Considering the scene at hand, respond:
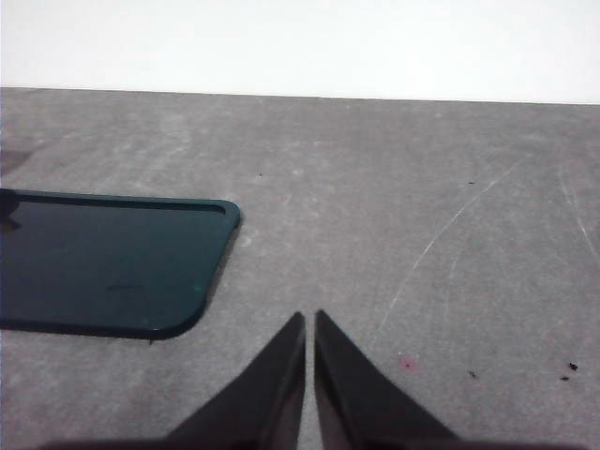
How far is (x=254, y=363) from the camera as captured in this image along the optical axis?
0.09 meters

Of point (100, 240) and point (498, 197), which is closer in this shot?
point (100, 240)

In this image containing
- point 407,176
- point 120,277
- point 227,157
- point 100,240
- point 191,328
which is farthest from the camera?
point 227,157

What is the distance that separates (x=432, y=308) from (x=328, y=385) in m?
0.22

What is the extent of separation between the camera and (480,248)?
357mm

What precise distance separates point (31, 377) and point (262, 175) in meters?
0.29

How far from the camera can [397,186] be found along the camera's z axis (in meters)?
0.45

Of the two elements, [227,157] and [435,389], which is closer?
[435,389]

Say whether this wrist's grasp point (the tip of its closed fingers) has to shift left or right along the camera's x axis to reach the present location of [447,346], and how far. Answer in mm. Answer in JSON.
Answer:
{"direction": "right", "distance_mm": 88}

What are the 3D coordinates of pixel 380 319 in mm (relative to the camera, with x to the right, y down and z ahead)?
(49, 65, 288)

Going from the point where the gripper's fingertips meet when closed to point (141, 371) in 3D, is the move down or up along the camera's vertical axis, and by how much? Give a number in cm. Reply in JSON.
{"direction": "down", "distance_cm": 5.8}

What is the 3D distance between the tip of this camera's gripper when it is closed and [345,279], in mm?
201

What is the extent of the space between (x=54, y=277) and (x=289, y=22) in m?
0.50

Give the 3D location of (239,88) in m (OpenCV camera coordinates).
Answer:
(-0.111, -0.222, 0.694)

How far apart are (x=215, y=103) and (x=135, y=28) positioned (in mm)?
164

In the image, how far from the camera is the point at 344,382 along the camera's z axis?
8.3cm

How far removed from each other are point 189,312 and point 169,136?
341 millimetres

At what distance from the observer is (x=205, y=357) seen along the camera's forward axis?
259 millimetres

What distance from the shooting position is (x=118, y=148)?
522 mm

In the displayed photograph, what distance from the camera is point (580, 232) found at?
14.85 inches

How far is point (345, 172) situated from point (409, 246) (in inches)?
5.79

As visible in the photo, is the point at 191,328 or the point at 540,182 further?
the point at 540,182

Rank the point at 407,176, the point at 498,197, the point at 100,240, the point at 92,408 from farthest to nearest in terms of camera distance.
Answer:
the point at 407,176 > the point at 498,197 > the point at 100,240 > the point at 92,408

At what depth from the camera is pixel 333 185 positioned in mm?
450

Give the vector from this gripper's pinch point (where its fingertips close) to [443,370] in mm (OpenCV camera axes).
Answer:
(80, 58, 130)

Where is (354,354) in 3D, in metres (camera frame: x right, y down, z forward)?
(0.011, 0.029, 0.094)

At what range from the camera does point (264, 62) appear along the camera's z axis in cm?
66.9
